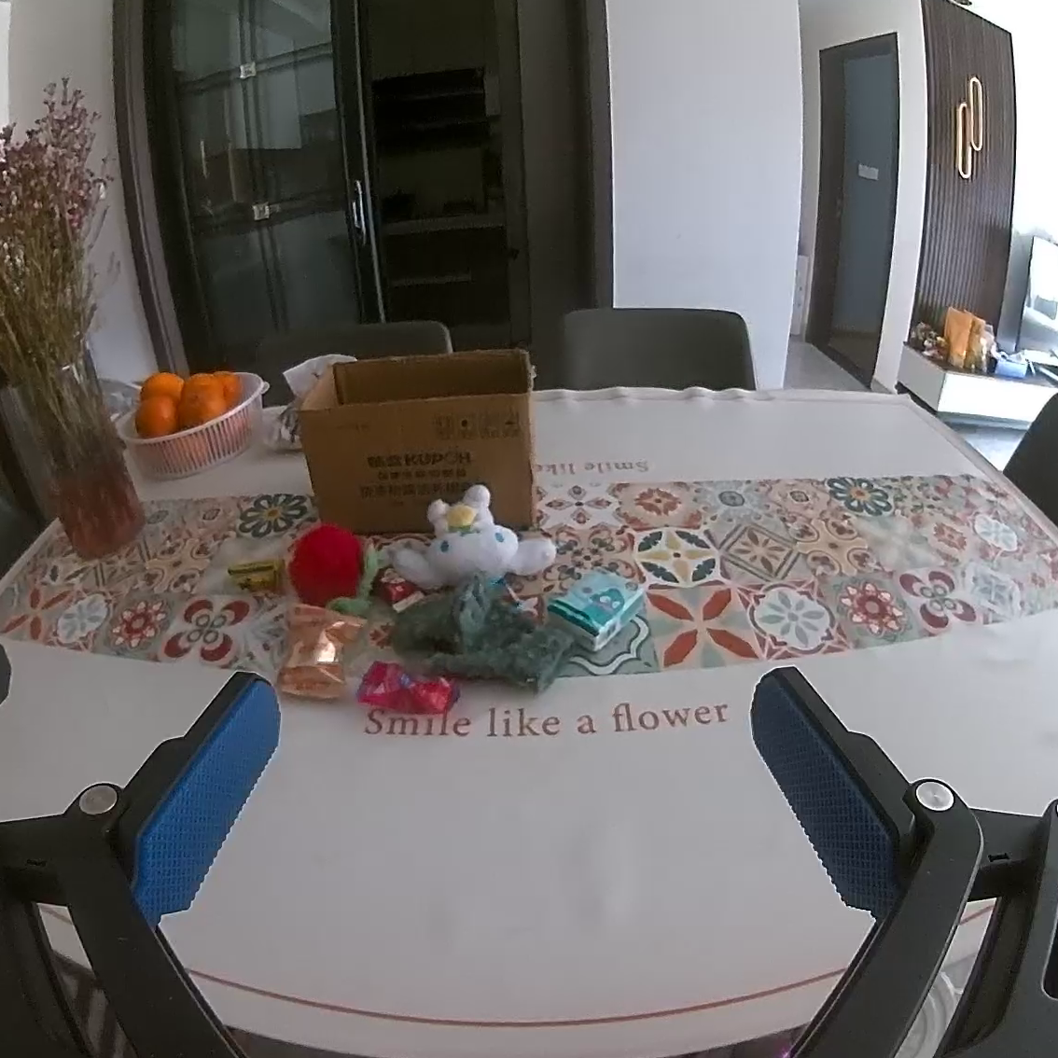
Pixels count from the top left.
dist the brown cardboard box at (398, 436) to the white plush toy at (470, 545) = 13.0 centimeters.
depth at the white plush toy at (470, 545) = 51.5 centimeters.
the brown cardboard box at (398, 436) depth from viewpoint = 54.7 centimeters.
